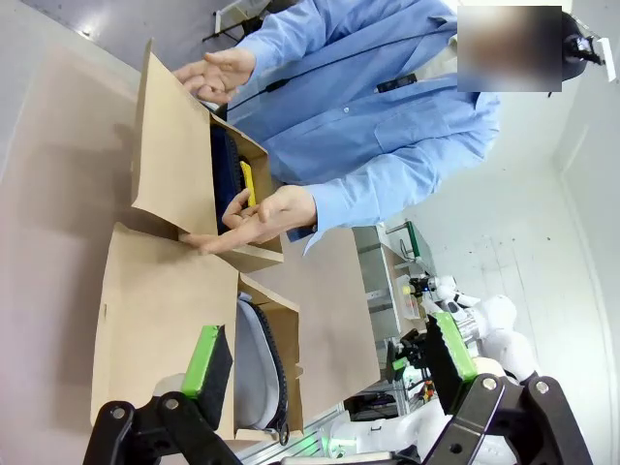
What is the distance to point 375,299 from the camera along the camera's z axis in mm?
2057

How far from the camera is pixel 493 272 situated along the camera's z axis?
2.988m

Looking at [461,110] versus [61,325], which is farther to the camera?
[461,110]

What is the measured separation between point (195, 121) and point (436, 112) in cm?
42.5

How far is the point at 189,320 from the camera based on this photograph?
39.9 centimetres

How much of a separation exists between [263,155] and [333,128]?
0.492 feet

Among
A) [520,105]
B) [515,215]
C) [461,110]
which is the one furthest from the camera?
[515,215]

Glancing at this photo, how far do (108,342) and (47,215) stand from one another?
0.564ft

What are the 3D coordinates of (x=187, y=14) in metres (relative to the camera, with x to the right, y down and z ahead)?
(-0.897, -1.639, 2.106)

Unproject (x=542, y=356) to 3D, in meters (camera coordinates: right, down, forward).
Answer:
(2.066, 1.062, 2.524)

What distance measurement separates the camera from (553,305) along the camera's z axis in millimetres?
2601

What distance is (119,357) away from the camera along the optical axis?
1.006 feet

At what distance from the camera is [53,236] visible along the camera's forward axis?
33.7 cm

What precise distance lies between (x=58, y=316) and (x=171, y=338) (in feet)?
0.452

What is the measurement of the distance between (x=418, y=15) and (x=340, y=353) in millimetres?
856

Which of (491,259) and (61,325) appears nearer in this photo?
(61,325)

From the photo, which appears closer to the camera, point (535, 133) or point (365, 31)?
point (365, 31)

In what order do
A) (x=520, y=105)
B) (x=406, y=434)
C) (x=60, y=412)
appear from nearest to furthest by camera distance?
(x=60, y=412)
(x=406, y=434)
(x=520, y=105)

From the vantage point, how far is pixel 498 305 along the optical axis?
31.77 inches

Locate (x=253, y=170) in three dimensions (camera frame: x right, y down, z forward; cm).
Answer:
(-11.5, -13.7, 69.9)

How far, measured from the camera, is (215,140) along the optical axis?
1.866 feet

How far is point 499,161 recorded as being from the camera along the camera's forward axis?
3086mm

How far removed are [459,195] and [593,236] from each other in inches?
56.84
